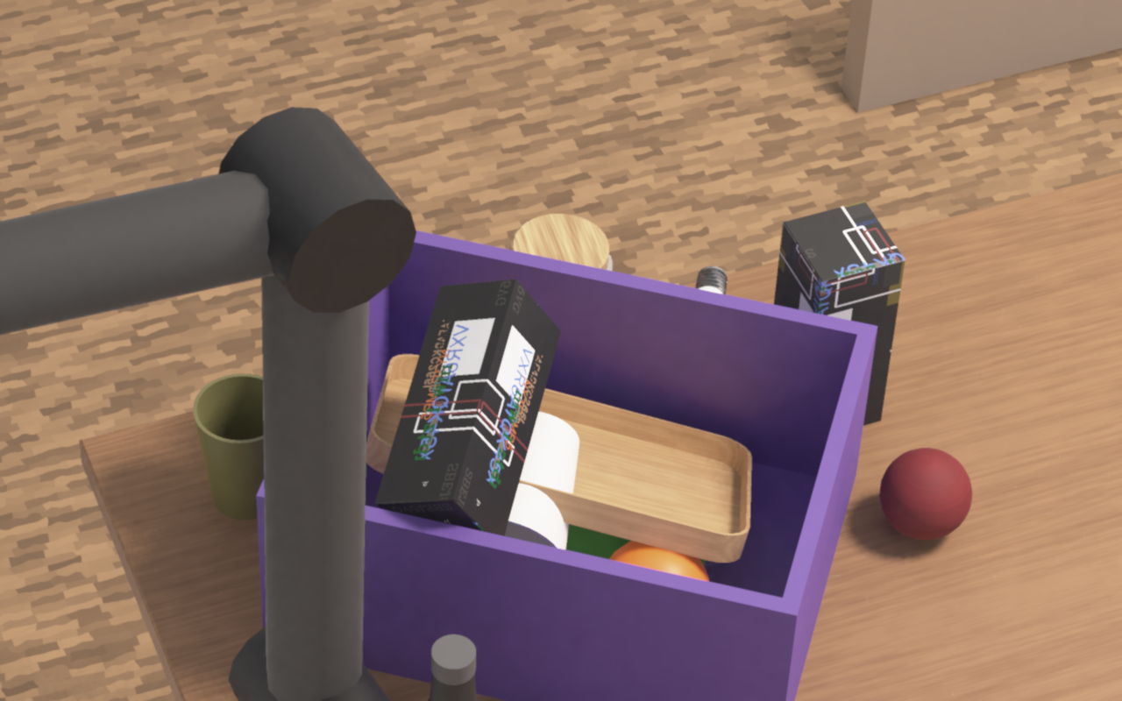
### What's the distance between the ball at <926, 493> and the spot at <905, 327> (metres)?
approx. 0.25 metres

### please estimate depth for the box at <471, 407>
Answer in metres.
approx. 2.40 metres

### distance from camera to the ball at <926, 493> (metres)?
approx. 2.57 metres

